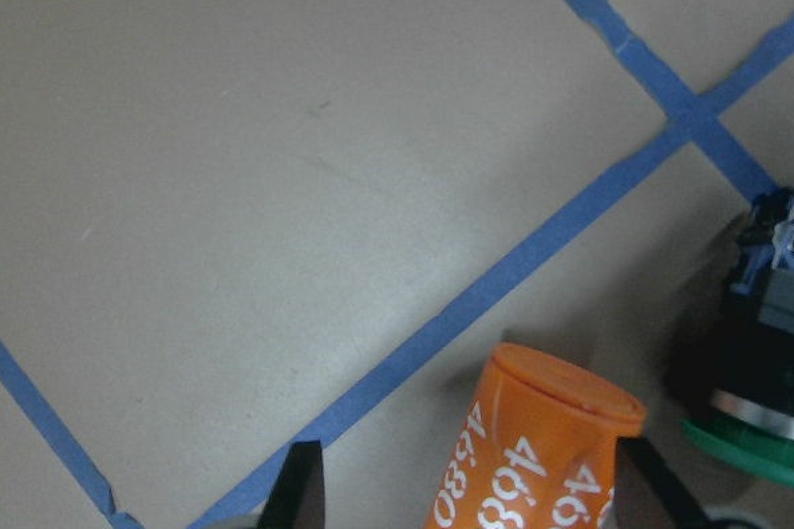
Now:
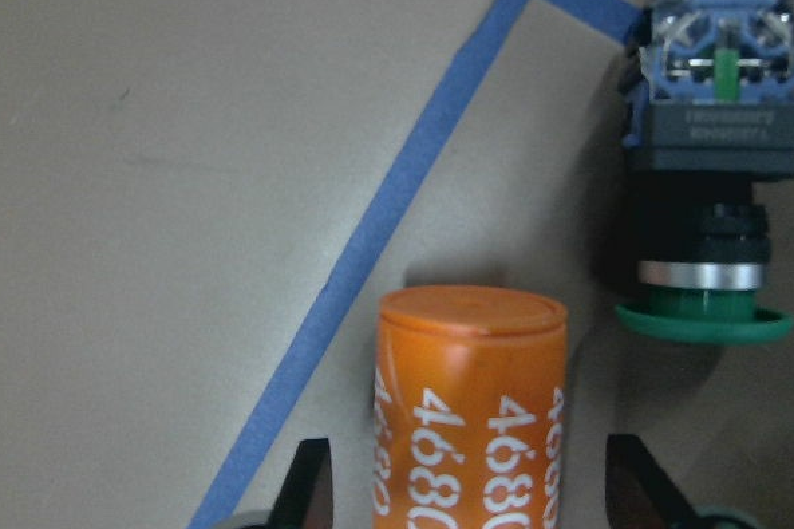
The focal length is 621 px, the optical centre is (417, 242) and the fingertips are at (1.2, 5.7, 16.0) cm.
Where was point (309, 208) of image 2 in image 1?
[446, 248]
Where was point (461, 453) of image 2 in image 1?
[534, 498]
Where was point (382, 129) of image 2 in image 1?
[529, 205]
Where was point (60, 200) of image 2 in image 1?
[239, 171]
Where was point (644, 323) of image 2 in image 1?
[703, 439]
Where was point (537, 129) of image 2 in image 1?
[657, 248]
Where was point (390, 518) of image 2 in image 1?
out of view
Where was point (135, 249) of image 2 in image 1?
[287, 233]
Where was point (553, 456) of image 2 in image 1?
[599, 525]
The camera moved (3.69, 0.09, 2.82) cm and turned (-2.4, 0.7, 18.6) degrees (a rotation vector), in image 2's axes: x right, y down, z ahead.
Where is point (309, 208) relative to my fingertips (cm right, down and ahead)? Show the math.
Same point in image 1: (446, 248)
Lens distortion: small
Corrected for the turn = (446, 248) rotated by (2.4, -0.7, -18.6) degrees = (435, 214)
Disparity in x = 435 - 309 = 126 px
Pixels from centre = 435 - 417 = 18 px
Depth = (focal length * move right - pixels from centre * move ahead) / disparity = (621 * 3.69 - 18 * 2.82) / 126 = (2291.49 - 50.76) / 126 = 2240.73 / 126 = 17.8 cm
Right of the camera = (x - centre x) * depth / focal length = (309 - 417) * 17.8 / 621 = -3.1 cm
Down from the camera = (y - centre y) * depth / focal length = (208 - 242) * 17.8 / 621 = -1.0 cm
Offset = (right, down, depth) - fingertips = (-3.1, -1.0, 17.8) - (1.2, 5.7, 16.0) = (-4.3, -6.7, 1.8) cm
Would closing now pinch that exact spot? no
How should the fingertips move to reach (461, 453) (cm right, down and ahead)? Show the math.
Same point in image 1: (534, 498)
Lens distortion: small
Corrected for the turn = (534, 498) rotated by (2.4, -0.7, -18.6) degrees = (595, 420)
Disparity in x = 595 - 461 = 134 px
Pixels from centre = 595 - 417 = 178 px
Depth = (focal length * move right - pixels from centre * move ahead) / disparity = (621 * 3.69 - 178 * 2.82) / 134 = (2291.49 - 501.96) / 134 = 1789.53 / 134 = 13.4 cm
Right of the camera = (x - centre x) * depth / focal length = (461 - 417) * 13.4 / 621 = 0.9 cm
Down from the camera = (y - centre y) * depth / focal length = (453 - 242) * 13.4 / 621 = 4.6 cm
Offset = (right, down, depth) - fingertips = (0.9, 4.6, 13.4) - (1.2, 5.7, 16.0) = (-0.3, -1.1, -2.6) cm
Would closing now pinch that exact spot? maybe
